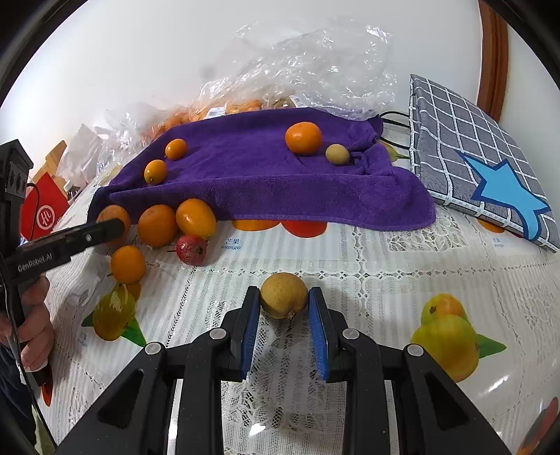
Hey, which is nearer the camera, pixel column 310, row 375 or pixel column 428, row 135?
pixel column 310, row 375
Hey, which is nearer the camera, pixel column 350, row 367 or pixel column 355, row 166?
pixel column 350, row 367
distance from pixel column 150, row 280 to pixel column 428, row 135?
34.6 cm
